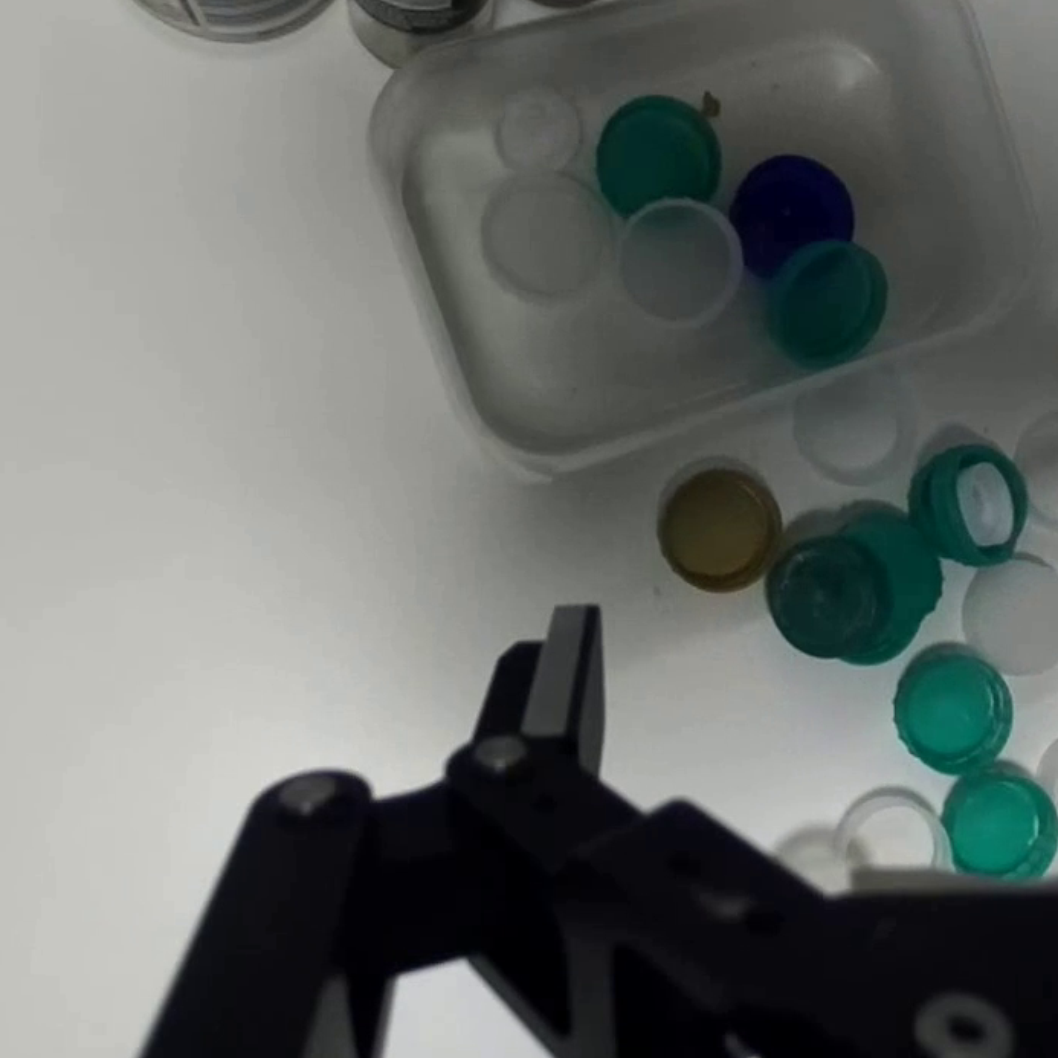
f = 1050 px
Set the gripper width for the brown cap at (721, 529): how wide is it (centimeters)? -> The brown cap at (721, 529): about 4.2 centimeters.
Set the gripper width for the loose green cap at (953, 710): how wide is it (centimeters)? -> The loose green cap at (953, 710): about 4.3 centimeters.
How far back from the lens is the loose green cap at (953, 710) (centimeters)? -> I'd say 35.4 centimeters.
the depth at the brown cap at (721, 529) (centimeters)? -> The camera is 34.1 centimeters from the brown cap at (721, 529).
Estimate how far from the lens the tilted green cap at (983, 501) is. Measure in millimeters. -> 345 millimeters.
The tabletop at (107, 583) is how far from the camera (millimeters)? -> 307 millimeters, roughly.
